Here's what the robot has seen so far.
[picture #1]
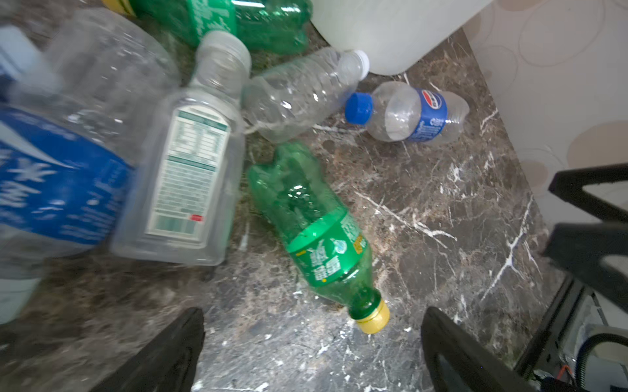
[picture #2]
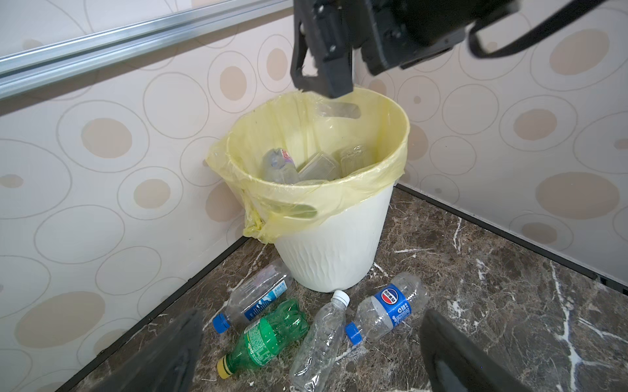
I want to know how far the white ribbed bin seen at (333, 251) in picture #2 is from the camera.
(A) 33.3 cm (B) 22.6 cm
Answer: A
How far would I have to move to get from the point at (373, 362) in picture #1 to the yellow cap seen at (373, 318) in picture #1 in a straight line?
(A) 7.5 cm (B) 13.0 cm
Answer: A
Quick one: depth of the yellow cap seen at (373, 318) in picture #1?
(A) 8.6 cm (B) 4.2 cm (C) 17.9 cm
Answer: C
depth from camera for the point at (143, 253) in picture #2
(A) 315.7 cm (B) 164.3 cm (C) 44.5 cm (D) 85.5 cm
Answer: C
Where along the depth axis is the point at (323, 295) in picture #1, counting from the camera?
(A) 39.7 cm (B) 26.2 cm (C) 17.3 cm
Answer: C
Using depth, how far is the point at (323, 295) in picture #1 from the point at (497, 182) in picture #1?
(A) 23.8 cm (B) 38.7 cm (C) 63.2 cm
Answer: B
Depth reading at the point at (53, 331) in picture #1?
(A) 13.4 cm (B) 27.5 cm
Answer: A
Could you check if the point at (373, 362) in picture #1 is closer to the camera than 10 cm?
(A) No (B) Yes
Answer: A
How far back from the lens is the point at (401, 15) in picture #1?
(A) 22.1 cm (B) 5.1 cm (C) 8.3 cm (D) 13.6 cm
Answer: A
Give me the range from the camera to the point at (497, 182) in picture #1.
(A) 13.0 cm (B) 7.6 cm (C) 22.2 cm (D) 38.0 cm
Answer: D
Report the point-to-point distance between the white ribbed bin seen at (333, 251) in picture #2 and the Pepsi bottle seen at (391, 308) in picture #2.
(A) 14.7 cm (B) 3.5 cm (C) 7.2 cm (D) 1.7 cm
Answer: A
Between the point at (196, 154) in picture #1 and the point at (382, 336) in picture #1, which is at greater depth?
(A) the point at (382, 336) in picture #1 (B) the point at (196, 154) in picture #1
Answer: A
